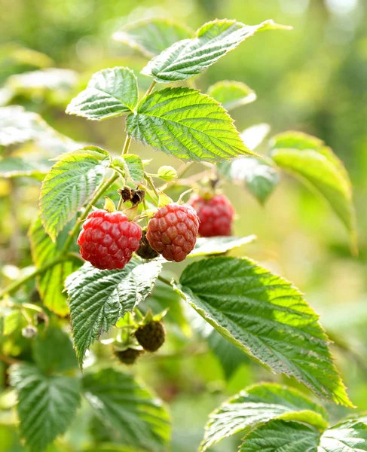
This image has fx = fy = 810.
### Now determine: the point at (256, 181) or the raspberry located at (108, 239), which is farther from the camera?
point at (256, 181)

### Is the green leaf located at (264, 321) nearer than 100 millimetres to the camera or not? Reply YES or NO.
NO

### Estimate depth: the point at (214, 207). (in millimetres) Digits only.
336

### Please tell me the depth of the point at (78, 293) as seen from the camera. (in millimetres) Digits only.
255

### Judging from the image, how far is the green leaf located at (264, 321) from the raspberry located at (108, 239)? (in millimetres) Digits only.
64

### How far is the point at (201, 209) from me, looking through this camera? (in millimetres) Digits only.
335

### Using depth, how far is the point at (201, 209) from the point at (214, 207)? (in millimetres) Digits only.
6

